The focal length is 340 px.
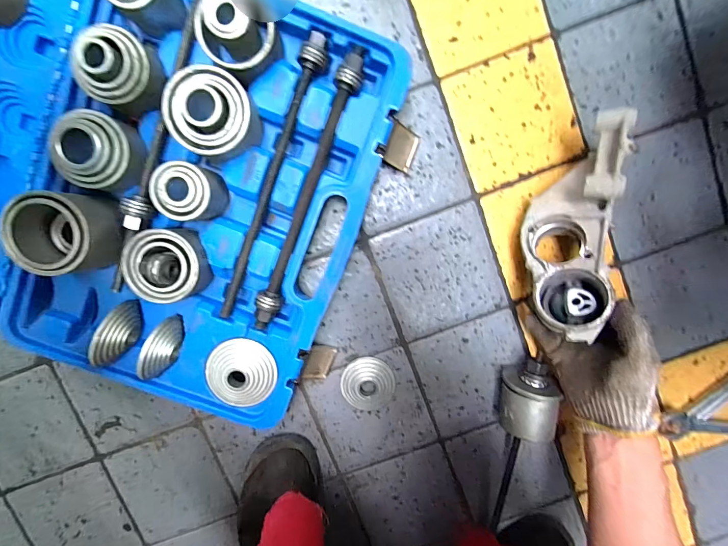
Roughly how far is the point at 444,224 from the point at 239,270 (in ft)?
0.870

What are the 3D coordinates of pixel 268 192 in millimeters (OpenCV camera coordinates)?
(-111, -94, 404)

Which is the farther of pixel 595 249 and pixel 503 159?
pixel 503 159

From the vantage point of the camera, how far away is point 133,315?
414 mm

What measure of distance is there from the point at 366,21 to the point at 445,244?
29.0 cm

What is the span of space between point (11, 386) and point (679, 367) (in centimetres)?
92.7

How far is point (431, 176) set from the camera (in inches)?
17.48

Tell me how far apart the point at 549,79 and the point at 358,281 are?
0.347 meters

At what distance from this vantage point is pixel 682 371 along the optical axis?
483 mm

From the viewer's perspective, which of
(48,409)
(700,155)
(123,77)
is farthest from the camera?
(48,409)

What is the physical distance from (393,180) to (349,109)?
10.1cm

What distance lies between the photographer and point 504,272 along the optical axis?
1.527 feet

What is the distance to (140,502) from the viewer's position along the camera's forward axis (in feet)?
1.646

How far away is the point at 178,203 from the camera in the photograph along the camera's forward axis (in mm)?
365

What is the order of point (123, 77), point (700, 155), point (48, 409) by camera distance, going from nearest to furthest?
1. point (123, 77)
2. point (700, 155)
3. point (48, 409)

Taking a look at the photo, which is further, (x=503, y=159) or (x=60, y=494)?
(x=60, y=494)

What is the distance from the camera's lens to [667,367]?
1.597 ft

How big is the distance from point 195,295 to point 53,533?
0.435 meters

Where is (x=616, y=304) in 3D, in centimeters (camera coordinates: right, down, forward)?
(26.2, 3.3, 35.7)

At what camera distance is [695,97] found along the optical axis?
1.397 ft

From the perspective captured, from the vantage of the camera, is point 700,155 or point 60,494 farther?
point 60,494

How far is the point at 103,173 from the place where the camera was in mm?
369

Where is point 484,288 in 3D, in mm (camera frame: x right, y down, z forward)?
(163, 20, 465)
